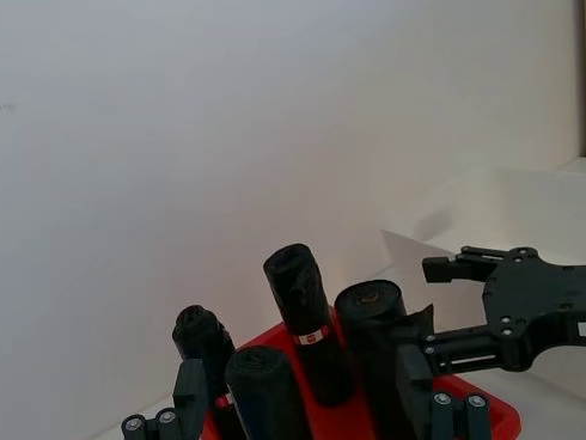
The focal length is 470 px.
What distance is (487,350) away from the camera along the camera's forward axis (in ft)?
0.849

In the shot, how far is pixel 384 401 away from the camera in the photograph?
0.323 m

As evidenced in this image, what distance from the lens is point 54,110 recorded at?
0.429 metres

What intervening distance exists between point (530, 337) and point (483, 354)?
0.026 metres

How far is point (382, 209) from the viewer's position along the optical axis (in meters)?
0.651

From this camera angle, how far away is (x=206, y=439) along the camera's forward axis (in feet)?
1.219

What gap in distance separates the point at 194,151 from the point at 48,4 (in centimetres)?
18.9

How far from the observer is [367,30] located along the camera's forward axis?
58.5cm

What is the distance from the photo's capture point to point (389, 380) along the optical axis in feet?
1.027

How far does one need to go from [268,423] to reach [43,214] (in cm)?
30.3

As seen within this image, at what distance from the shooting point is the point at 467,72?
0.683 m

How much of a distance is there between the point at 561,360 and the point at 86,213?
44.4cm

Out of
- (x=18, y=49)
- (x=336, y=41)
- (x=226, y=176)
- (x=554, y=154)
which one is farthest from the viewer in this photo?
(x=554, y=154)

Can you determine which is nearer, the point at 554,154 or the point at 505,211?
the point at 505,211

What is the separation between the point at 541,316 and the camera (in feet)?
0.840

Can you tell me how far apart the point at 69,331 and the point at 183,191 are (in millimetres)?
183

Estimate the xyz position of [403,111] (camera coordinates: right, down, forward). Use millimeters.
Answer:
(149, -146, 637)

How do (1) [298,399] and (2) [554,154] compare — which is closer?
(1) [298,399]

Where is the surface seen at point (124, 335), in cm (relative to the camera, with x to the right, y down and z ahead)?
(-18.1, 12.4, 50.2)

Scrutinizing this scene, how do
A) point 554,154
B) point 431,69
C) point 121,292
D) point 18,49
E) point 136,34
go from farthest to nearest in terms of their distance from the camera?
point 554,154 → point 431,69 → point 121,292 → point 136,34 → point 18,49

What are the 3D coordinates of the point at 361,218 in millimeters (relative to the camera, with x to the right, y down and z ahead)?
(92, -3, 636)

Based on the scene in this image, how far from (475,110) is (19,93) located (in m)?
0.597

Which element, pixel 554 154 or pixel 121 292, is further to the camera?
pixel 554 154
